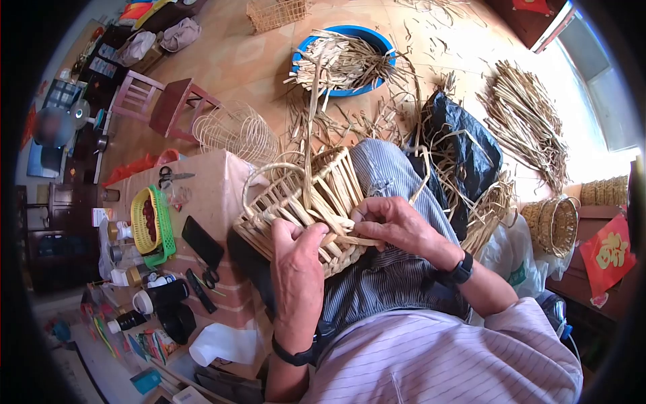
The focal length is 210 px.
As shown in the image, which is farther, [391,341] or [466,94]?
[466,94]

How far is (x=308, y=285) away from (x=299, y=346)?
96mm

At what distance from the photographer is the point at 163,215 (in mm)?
485

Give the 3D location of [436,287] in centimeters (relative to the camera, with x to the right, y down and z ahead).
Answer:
(17.9, 13.3, 28.9)

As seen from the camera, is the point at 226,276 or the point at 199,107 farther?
the point at 199,107

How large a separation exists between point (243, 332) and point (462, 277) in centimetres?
55.5

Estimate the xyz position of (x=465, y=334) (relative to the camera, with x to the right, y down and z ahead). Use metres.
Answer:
(0.202, 0.188, 0.209)

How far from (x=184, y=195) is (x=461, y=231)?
0.953 metres

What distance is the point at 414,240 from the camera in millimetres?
275

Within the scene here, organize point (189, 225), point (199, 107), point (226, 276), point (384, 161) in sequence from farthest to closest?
1. point (199, 107)
2. point (189, 225)
3. point (226, 276)
4. point (384, 161)

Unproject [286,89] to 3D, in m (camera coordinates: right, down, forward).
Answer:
(-0.211, -0.601, 0.920)

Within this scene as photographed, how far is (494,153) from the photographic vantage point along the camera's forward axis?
63.0 centimetres

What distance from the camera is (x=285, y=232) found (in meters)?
0.271

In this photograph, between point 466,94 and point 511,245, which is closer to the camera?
point 511,245

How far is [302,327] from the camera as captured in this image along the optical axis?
0.783 feet

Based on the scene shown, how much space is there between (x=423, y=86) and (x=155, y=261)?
4.286ft

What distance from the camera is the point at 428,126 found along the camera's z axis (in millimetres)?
750

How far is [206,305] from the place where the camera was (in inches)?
18.80

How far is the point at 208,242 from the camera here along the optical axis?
487mm

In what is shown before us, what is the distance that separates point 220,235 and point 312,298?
1.155ft

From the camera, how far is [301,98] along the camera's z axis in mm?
903

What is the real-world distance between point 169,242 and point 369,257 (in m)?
0.570

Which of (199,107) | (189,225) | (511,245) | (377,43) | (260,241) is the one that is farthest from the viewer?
(199,107)
